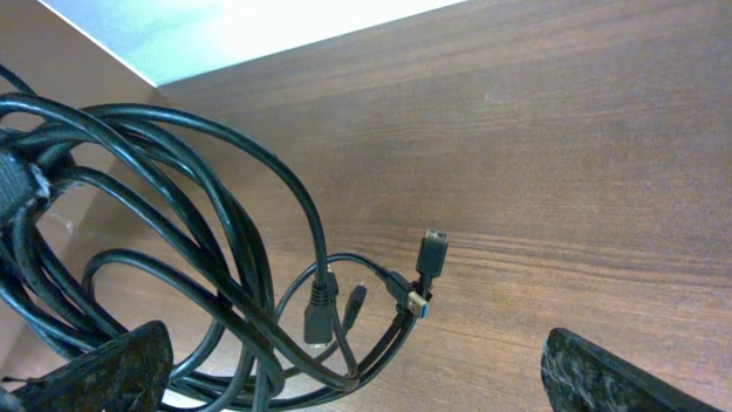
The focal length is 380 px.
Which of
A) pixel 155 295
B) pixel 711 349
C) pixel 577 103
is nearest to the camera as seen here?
pixel 711 349

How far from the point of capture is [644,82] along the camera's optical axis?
400mm

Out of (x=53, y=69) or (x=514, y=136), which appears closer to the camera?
(x=514, y=136)

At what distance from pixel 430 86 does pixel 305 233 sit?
273mm

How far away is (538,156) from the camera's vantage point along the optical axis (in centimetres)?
41.9

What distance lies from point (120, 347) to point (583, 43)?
1.764ft

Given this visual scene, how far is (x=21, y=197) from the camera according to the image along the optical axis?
124 mm

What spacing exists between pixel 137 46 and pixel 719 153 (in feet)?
3.472

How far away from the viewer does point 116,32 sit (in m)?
0.850

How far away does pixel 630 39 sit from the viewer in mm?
429

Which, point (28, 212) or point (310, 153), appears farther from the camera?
point (310, 153)

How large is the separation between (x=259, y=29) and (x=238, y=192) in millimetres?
342

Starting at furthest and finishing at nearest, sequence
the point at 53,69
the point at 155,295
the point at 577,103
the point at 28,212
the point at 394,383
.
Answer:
the point at 53,69
the point at 155,295
the point at 577,103
the point at 394,383
the point at 28,212

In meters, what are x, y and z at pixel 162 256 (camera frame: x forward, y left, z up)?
(0.661, 0.359, -0.090)

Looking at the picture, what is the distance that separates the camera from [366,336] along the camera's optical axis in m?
0.419

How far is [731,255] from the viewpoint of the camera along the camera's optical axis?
0.305m

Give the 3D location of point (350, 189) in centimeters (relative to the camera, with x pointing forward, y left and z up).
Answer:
(52.5, 2.1, 2.3)

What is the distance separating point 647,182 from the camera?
14.03 inches

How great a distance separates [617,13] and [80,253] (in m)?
1.042

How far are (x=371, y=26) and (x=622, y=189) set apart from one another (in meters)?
0.492

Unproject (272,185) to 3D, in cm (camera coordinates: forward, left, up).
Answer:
(60.8, 15.0, 3.3)

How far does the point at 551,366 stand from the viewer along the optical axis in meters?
0.093
